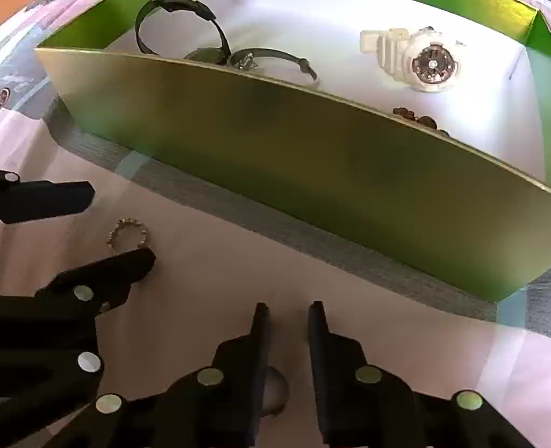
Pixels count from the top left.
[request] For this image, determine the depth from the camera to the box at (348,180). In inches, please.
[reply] 4.3 in
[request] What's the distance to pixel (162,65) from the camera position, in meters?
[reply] 0.104 m
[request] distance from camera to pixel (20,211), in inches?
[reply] 4.6 in
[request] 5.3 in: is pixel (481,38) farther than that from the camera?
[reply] Yes
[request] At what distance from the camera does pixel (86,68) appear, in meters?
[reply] 0.128 m
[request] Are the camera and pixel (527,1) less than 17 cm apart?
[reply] No
